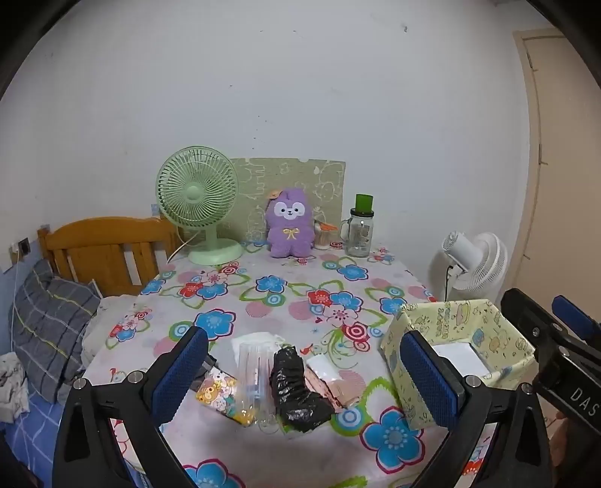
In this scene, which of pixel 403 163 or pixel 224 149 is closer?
pixel 224 149

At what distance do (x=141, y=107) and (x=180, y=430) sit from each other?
3.018 feet

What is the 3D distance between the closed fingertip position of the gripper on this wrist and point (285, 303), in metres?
0.341

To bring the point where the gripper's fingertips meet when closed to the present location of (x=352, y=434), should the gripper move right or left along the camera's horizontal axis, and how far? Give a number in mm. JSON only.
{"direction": "right", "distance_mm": 59}

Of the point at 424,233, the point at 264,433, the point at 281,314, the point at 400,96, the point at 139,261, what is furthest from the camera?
the point at 424,233

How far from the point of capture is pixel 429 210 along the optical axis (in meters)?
0.800

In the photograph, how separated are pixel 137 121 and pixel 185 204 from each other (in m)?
0.475

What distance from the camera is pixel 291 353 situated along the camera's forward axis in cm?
25.9

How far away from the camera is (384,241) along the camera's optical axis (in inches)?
32.99

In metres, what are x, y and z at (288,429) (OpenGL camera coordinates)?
(-0.016, -0.182, -0.204)

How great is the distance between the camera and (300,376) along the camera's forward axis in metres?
0.244

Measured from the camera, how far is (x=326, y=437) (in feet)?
0.702

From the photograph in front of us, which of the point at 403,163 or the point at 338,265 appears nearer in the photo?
the point at 338,265

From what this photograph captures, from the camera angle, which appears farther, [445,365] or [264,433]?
[264,433]

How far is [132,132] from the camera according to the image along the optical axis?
0.556 metres

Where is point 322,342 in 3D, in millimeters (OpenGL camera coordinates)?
(33, -134, -371)

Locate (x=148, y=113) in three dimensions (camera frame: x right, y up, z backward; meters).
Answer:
(-0.533, 0.516, -0.540)

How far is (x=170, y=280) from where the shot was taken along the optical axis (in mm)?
521

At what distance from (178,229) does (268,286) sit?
1.400ft

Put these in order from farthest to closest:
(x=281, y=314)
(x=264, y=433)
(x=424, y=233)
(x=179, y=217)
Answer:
(x=424, y=233) > (x=179, y=217) > (x=281, y=314) > (x=264, y=433)

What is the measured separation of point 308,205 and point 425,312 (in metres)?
0.504

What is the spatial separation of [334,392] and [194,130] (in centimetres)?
79.0

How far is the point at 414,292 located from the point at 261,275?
1.255 ft

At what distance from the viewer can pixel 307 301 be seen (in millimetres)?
475

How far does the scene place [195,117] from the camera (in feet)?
1.916

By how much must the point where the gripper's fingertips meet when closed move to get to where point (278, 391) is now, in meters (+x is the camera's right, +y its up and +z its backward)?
(-0.027, -0.106, -0.093)

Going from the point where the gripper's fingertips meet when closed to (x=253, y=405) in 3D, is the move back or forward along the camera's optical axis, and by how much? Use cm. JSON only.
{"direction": "forward", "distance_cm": 8.1}
